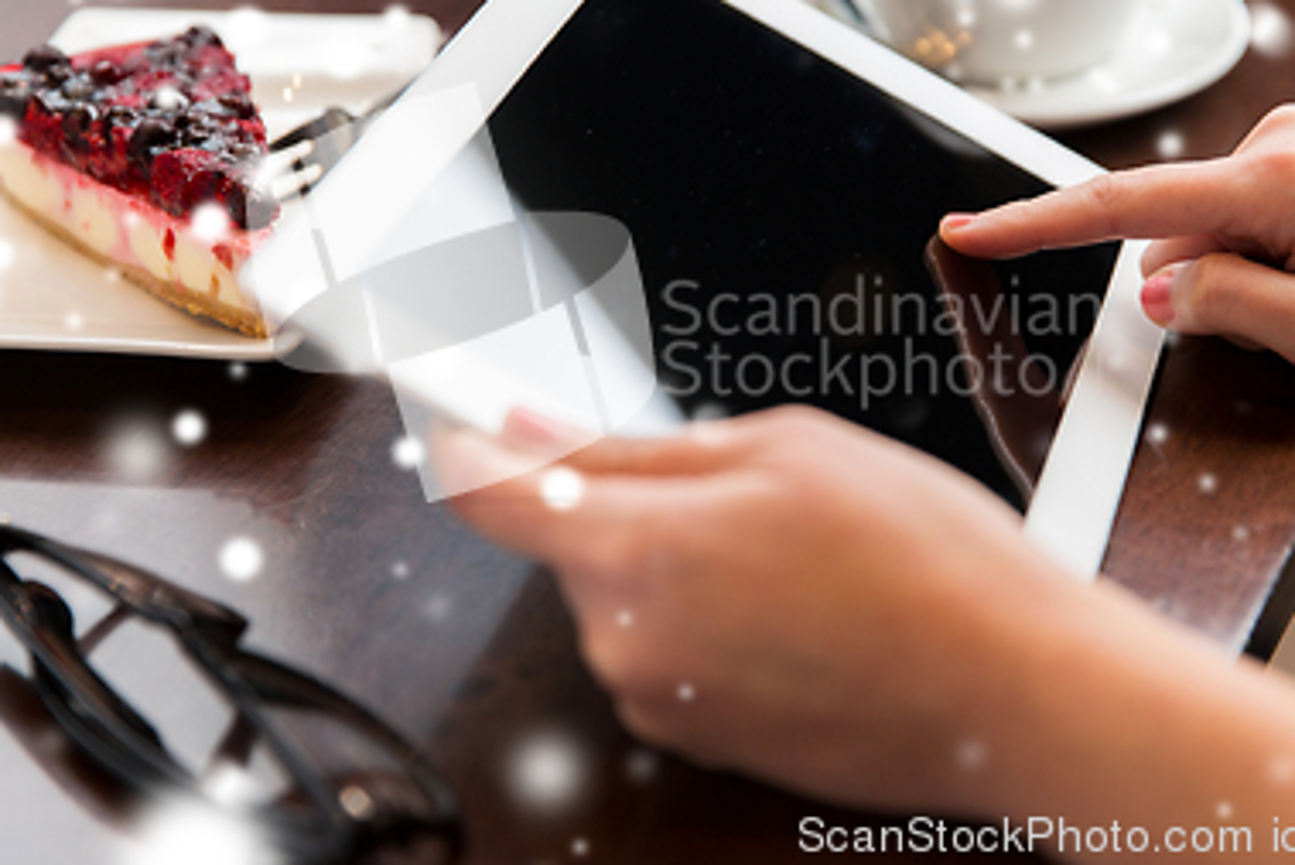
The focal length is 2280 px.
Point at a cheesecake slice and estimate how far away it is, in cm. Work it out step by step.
Location: (138, 162)
Endpoints: (1, 66), (264, 323)
Span in pixels = √((264 - 1)² + (323 - 66)²) = 368 px
Actual span ≈ 10.4 cm
Distance = focal length × actual span / span in pixels = 2280 × 10.4 / 368 = 64.4 cm
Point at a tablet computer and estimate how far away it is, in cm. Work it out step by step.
Location: (715, 230)
Endpoints: (367, 141), (1160, 347)
Span in pixels = √((1160 - 367)² + (347 - 141)²) = 819 px
Actual span ≈ 20.0 cm
Distance = focal length × actual span / span in pixels = 2280 × 20.0 / 819 = 55.7 cm
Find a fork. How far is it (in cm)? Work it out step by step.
Location: (319, 148)
Endpoints: (261, 182), (411, 83)
Span in pixels = √((411 - 261)² + (182 - 83)²) = 180 px
Actual span ≈ 5.2 cm
Distance = focal length × actual span / span in pixels = 2280 × 5.2 / 180 = 65.9 cm
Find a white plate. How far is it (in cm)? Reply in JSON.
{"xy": [63, 288], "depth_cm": 62.9}
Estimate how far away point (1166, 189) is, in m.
0.57
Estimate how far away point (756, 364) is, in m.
0.55
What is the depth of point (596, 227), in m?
0.55
